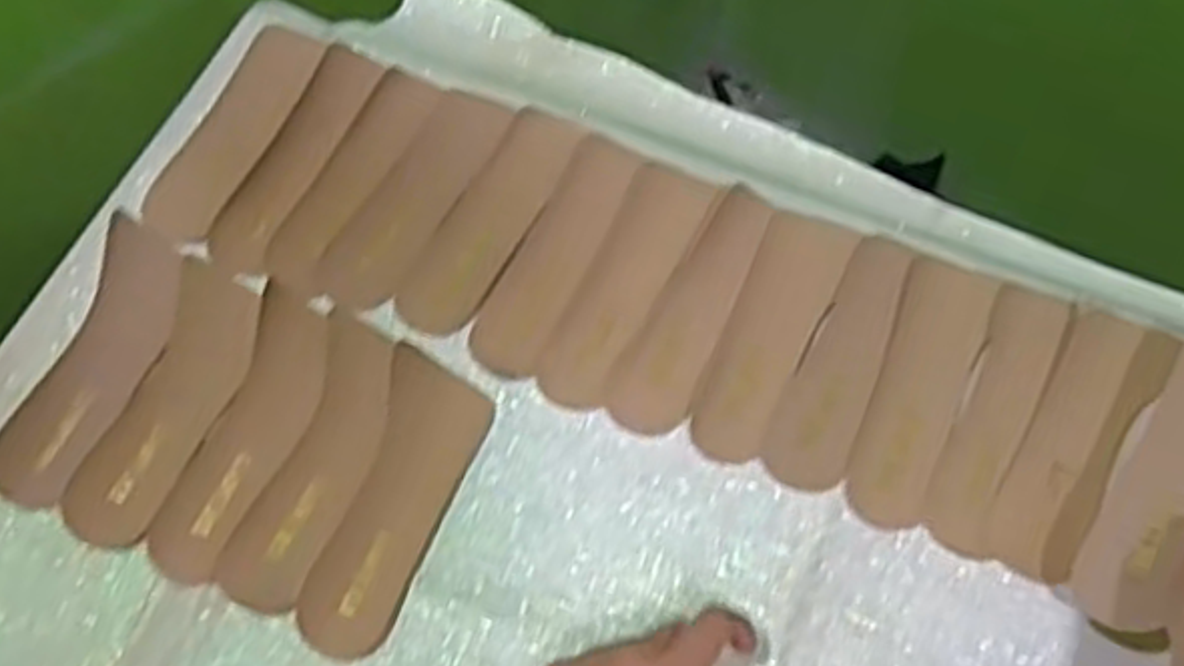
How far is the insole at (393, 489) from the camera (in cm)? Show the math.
Edges: (449, 370), (338, 659)
True size ~ 14.9 cm
Apparent size = sqrt((449 - 338)**2 + (659 - 370)**2) = 310 px
Focal length ~ 1270 px
Depth = focal length * true size / apparent size = 1270 * 14.9 / 310 = 61.0 cm
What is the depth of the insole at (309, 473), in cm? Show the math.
Edges: (378, 333), (250, 608)
True size ~ 15.1 cm
Apparent size = sqrt((378 - 250)**2 + (608 - 333)**2) = 303 px
Depth = focal length * true size / apparent size = 1270 * 15.1 / 303 = 63.3 cm
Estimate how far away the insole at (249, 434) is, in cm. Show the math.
Edges: (312, 307), (178, 582)
True size ~ 15.3 cm
Apparent size = sqrt((312 - 178)**2 + (582 - 307)**2) = 306 px
Depth = focal length * true size / apparent size = 1270 * 15.3 / 306 = 63.5 cm
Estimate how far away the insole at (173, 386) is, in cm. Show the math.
Edges: (232, 277), (92, 546)
True size ~ 15.2 cm
Apparent size = sqrt((232 - 92)**2 + (546 - 277)**2) = 303 px
Depth = focal length * true size / apparent size = 1270 * 15.2 / 303 = 63.7 cm
